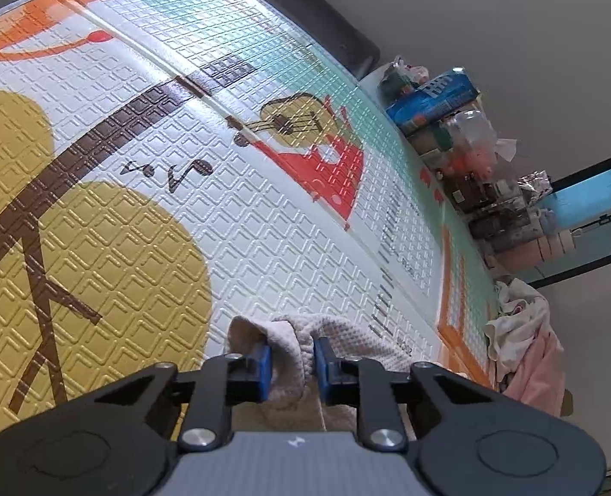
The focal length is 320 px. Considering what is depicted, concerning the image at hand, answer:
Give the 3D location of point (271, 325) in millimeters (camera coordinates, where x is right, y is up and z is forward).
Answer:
(-16, -37, 150)

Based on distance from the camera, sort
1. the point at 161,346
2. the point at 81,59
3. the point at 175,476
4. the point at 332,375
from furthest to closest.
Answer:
the point at 81,59, the point at 161,346, the point at 332,375, the point at 175,476

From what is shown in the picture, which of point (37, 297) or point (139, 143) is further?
point (139, 143)

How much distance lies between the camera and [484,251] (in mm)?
662

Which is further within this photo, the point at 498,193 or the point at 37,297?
the point at 498,193

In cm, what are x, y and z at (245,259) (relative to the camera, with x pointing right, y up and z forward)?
(-3.7, -0.7, 19.8)

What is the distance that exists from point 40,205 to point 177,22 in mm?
258

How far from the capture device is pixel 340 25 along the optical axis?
0.95m

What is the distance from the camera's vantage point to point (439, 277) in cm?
41.0

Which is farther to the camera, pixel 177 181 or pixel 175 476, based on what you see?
pixel 177 181

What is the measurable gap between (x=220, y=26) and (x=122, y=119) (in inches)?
8.62

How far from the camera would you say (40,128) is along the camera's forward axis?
13.5 cm

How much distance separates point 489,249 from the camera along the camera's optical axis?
0.69m

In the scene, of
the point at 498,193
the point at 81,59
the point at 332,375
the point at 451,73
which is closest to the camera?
the point at 332,375

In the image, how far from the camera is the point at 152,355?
0.14 m

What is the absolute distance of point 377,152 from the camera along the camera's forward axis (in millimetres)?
411

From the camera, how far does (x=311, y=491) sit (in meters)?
0.04

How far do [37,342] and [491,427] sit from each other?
0.17 metres

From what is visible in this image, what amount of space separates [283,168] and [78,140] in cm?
15.8

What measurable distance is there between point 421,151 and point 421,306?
11.42 inches

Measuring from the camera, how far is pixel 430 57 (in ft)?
3.13

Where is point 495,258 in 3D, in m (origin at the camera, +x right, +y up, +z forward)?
(0.477, -0.021, 0.707)

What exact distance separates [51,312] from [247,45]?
13.33 inches
